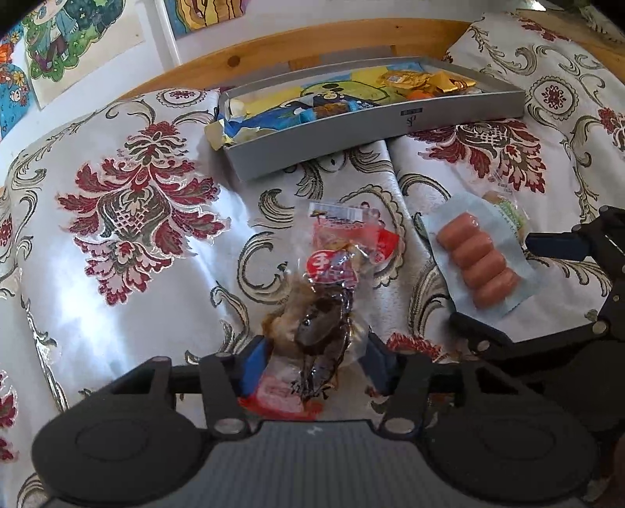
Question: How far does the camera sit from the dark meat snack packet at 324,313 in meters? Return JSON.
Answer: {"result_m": 0.143}

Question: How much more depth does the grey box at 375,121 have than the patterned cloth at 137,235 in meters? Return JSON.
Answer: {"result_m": 0.032}

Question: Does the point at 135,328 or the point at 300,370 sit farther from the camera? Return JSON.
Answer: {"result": "point at 135,328"}

